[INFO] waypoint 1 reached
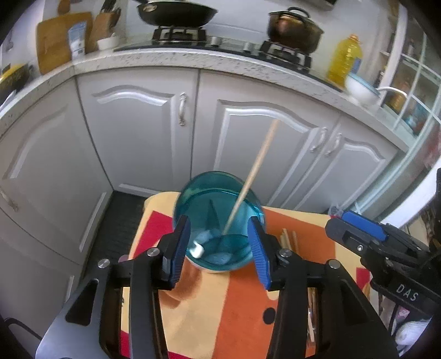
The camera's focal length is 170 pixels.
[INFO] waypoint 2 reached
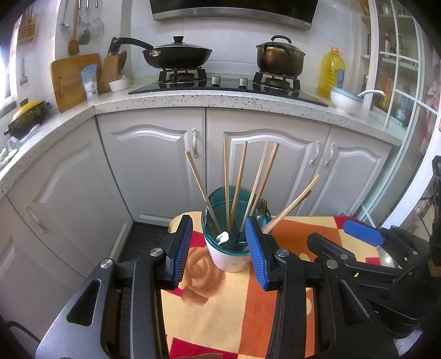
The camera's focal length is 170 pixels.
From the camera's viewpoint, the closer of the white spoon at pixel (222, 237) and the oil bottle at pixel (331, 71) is the white spoon.
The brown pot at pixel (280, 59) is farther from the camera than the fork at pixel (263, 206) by 0.237 metres.
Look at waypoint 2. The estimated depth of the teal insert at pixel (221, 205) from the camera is 0.311 metres.
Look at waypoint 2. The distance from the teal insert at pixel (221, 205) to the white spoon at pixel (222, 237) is 0.085 metres.
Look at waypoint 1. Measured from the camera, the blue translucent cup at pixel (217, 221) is 0.251 metres away.
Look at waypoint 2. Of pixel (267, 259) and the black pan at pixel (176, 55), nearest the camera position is pixel (267, 259).
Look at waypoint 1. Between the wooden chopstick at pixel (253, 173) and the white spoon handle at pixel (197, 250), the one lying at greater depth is the wooden chopstick.
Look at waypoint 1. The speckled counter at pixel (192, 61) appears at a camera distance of 0.331 metres.
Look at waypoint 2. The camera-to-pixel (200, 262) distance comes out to 0.332 metres.
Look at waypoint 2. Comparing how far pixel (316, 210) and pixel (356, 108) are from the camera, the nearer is pixel (356, 108).
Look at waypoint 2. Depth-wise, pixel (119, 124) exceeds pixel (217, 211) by 0.228 metres.
